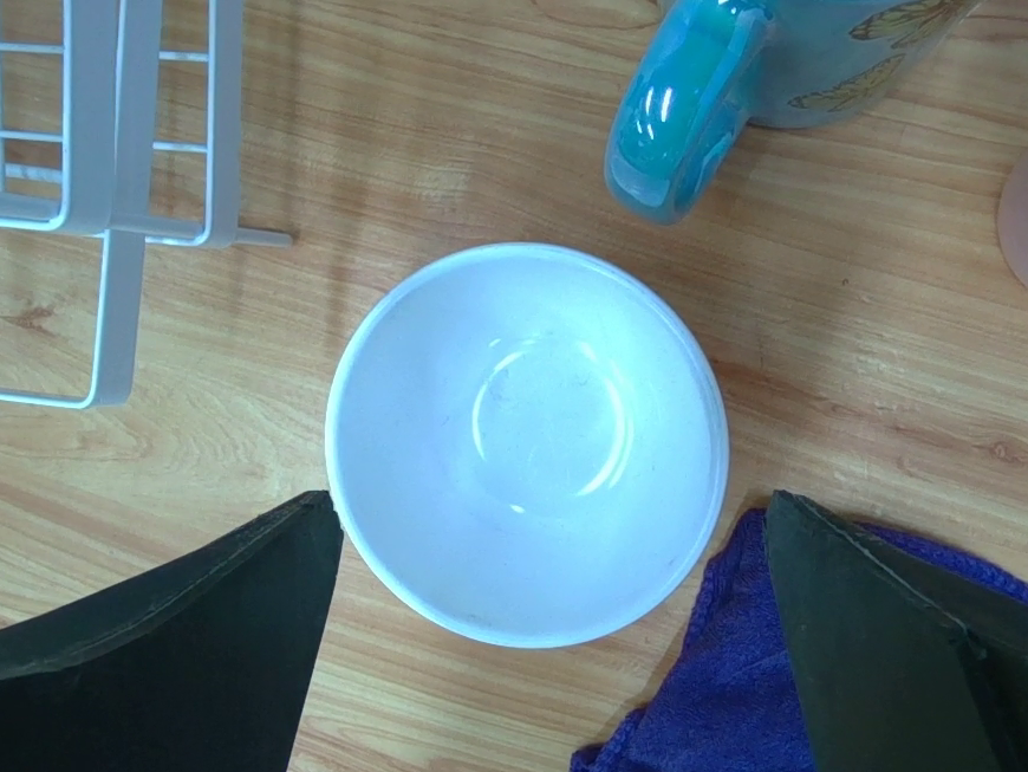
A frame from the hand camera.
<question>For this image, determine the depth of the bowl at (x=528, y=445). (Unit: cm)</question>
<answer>26.5cm</answer>
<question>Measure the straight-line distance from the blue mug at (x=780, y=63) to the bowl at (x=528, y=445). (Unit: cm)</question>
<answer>14.4cm</answer>
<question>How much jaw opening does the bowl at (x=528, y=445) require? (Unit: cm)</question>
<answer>11.7cm</answer>
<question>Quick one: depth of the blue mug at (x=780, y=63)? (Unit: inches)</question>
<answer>6.6in</answer>
